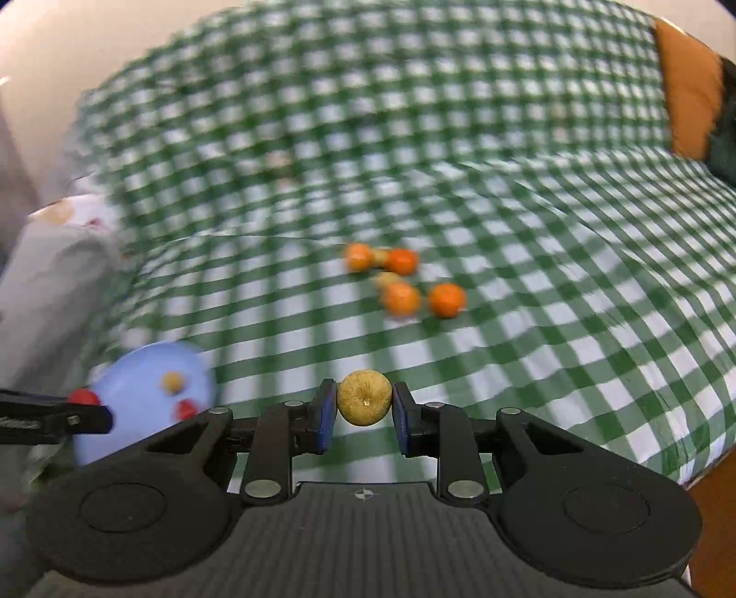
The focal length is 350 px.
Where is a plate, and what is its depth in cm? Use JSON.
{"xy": [138, 391], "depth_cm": 34.8}
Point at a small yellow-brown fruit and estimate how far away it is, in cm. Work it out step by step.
Position in the image: (365, 398)
Opposite edges: (364, 369), (364, 426)
Size in the image = 426 − 369 = 57 px
True size ≈ 2.3 cm
Depth = focal length × true size / size in the image = 350 × 2.3 / 57 = 14.1 cm
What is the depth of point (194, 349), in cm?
39.8
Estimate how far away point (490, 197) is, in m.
0.52
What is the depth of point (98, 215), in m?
0.52
